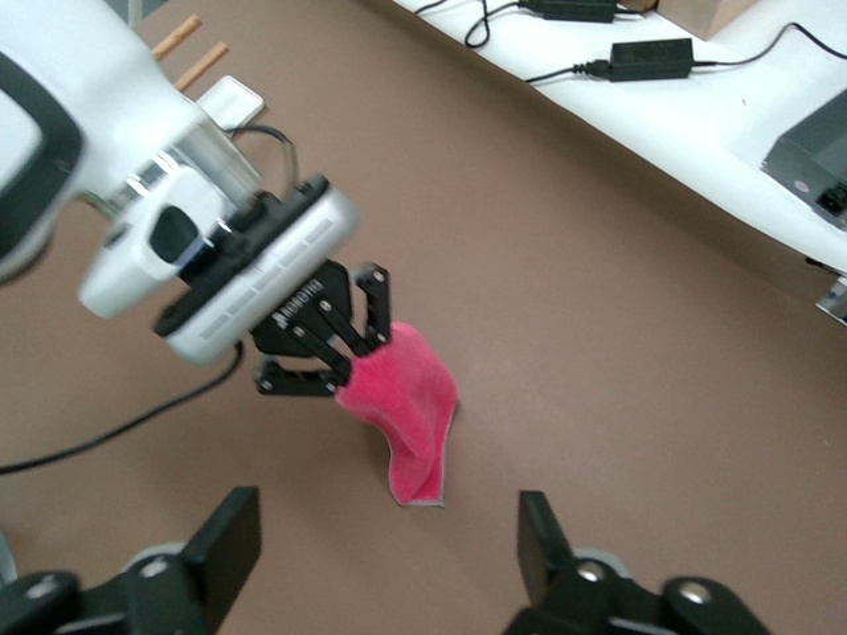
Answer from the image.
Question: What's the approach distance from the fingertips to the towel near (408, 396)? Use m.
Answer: 0.277

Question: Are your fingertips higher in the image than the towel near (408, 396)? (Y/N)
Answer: N

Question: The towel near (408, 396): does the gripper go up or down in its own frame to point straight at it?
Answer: down

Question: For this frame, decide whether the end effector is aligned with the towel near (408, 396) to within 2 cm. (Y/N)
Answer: N

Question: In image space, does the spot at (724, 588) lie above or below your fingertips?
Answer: below

